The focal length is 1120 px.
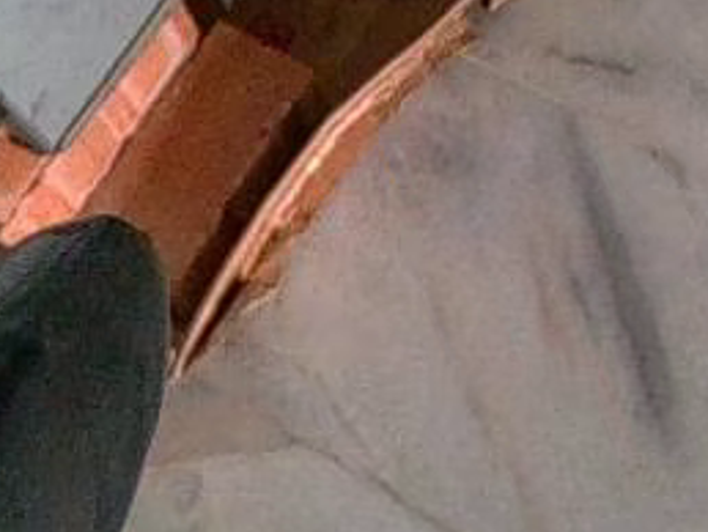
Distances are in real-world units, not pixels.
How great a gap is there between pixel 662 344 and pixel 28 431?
0.701 metres

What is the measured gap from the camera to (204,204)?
0.748 meters

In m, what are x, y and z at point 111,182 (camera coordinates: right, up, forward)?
(-0.163, 0.058, 0.759)

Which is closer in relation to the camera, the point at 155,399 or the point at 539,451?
the point at 155,399

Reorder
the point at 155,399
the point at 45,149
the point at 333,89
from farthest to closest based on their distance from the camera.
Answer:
the point at 333,89
the point at 45,149
the point at 155,399

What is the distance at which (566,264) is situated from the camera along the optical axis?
763 mm

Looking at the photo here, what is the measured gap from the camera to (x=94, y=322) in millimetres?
87

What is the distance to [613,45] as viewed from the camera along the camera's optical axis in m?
0.812

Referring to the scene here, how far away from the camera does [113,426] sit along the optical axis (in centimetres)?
9.0

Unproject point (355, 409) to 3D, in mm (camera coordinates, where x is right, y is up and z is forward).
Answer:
(2, -96, 752)

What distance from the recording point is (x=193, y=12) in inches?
32.90

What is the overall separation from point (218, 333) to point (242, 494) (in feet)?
0.355

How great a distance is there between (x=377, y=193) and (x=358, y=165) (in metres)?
0.026

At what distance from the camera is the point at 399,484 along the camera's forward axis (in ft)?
2.400

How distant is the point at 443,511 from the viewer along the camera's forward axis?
72.2 centimetres

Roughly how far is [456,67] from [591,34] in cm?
10.4

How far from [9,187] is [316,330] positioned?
0.224 metres

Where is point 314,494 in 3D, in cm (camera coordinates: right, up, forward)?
(-2.5, -14.9, 73.9)

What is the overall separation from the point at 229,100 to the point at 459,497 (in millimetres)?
310

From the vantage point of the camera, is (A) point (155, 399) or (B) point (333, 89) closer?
(A) point (155, 399)

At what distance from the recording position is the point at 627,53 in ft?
2.654

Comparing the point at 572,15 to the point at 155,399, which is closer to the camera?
the point at 155,399

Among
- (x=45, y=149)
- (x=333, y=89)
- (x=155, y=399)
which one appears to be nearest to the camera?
(x=155, y=399)
